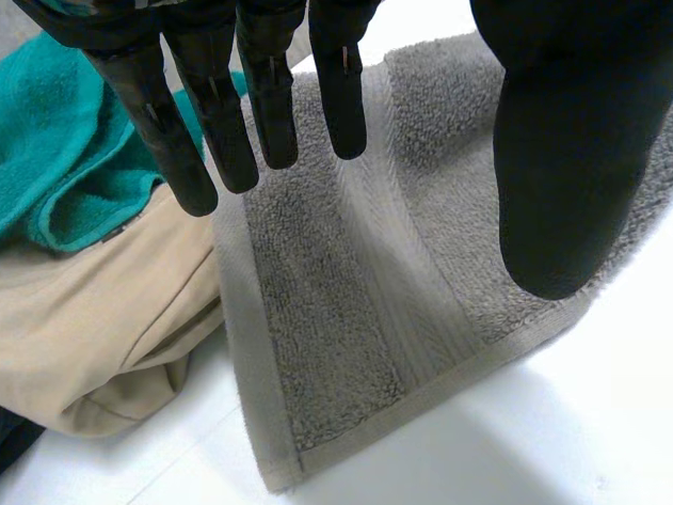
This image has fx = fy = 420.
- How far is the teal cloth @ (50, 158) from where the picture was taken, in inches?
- ~11.3 inches
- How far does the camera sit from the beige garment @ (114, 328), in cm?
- ~18.3 centimeters
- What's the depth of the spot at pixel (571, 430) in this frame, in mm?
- ~131 millimeters
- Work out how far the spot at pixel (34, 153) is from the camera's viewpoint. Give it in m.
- ~0.296 meters
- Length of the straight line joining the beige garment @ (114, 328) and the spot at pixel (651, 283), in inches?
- ~8.5 inches
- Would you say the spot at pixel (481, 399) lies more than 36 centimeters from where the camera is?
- Nope
